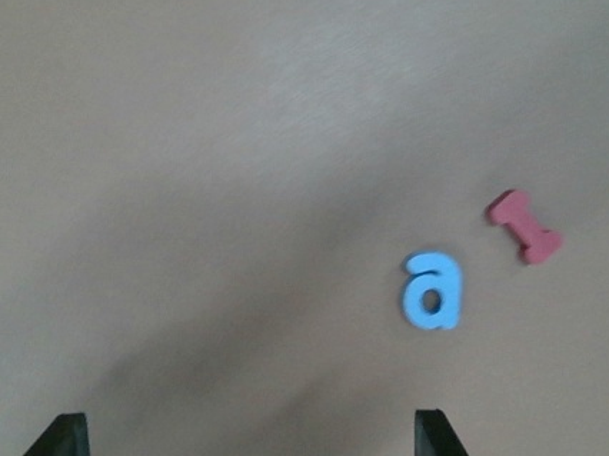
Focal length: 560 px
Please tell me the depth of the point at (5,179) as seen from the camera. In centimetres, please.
That's 23 centimetres.

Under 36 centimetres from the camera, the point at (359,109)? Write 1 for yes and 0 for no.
1

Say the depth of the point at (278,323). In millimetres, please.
It's 241 millimetres away.

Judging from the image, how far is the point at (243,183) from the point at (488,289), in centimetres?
About 12 centimetres.

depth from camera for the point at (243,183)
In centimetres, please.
About 23 centimetres.

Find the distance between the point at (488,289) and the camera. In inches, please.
It's about 10 inches away.

